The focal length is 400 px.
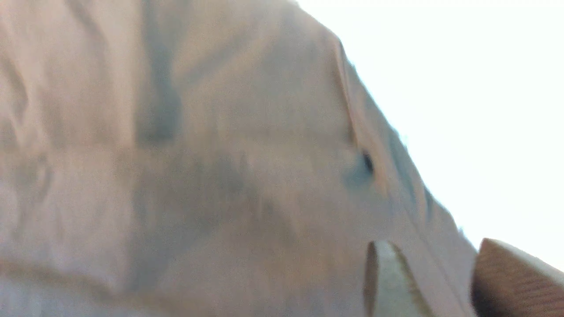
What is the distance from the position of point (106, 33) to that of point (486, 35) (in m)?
0.231

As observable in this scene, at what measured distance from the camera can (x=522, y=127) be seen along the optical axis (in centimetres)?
23.3

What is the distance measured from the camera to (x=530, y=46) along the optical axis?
23.3 centimetres

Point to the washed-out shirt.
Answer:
[198, 153]

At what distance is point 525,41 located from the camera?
233mm

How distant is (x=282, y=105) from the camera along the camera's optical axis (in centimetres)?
25.8

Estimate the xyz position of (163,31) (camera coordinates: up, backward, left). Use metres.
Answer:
(0.084, -0.252, 0.079)

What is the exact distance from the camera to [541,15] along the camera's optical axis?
232 millimetres

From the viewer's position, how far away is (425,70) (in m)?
0.237

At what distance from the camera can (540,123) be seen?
23.2 cm

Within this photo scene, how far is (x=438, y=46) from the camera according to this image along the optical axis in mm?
236

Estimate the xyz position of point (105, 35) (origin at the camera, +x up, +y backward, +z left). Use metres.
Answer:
(0.083, -0.254, 0.117)

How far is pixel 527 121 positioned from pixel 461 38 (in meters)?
0.061

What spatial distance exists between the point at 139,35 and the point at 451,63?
0.623ft
